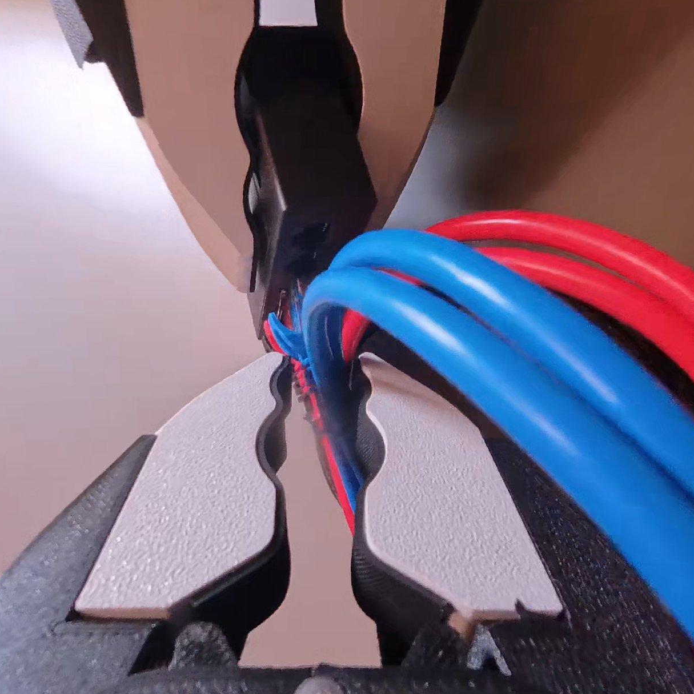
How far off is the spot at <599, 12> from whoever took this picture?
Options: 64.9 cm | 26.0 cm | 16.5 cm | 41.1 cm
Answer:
16.5 cm
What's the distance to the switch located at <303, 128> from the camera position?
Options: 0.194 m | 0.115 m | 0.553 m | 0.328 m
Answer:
0.115 m
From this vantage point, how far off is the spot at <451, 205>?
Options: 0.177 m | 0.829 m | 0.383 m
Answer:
0.177 m
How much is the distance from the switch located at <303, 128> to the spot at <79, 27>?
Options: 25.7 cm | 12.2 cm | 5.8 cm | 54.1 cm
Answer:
5.8 cm
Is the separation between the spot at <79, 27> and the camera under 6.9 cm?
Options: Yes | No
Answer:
No
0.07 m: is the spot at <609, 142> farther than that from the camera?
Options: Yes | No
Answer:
Yes
